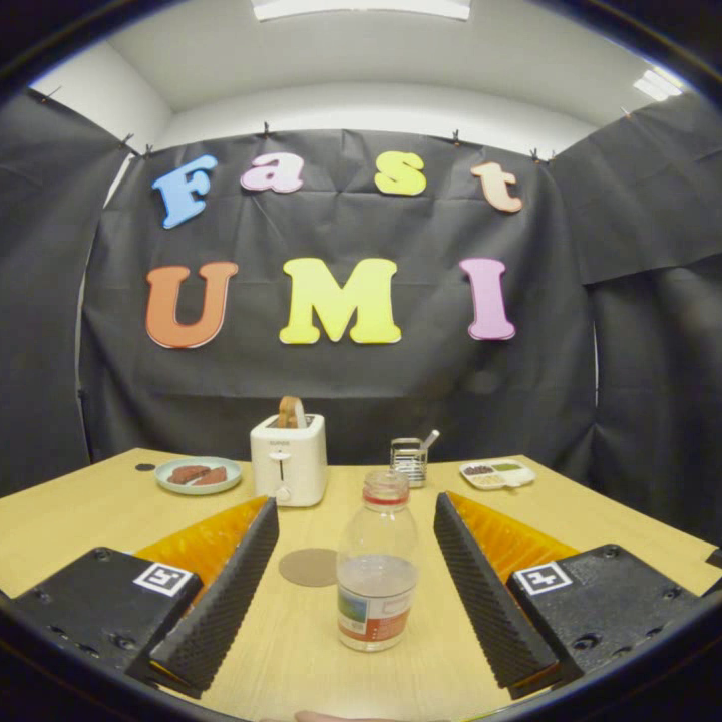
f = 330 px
Which direction should the bottle at 380,534 be pushed, away from the camera or toward the camera, so it ends up the same distance from the lens as the toaster? -> Away from the camera.
If the toaster and the bottle at 380,534 were slid sideways until both sat on one line of sight from the camera, which would be hidden behind the other, the bottle at 380,534 or the toaster? -> The toaster.
